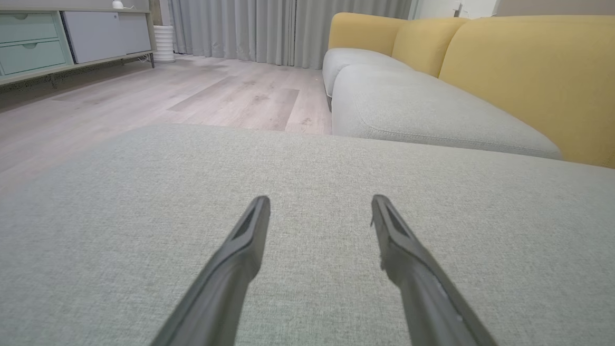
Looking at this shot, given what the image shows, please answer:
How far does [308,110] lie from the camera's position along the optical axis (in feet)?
5.94

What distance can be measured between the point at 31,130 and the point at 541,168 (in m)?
1.84

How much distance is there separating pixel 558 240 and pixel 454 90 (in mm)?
892

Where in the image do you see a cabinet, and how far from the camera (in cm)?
[45,39], 150.2 cm

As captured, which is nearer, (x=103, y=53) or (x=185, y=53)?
(x=103, y=53)

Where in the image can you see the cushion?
[319, 245]

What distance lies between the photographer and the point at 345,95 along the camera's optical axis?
103.0cm

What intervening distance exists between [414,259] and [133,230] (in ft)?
0.72

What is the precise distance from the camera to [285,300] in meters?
0.16

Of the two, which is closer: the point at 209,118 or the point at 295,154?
the point at 295,154

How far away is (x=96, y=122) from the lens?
132.4 cm

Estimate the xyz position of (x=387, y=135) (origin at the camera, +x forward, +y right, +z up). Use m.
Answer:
(0.603, 0.190, 0.089)

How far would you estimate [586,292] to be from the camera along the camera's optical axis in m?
0.17

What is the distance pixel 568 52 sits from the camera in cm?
68.4

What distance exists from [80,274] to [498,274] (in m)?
0.30

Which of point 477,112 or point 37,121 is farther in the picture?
point 37,121

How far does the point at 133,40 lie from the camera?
2250 millimetres

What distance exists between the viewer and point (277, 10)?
3.25 m

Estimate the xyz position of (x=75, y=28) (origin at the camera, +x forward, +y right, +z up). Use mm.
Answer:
(1680, -1504, 938)
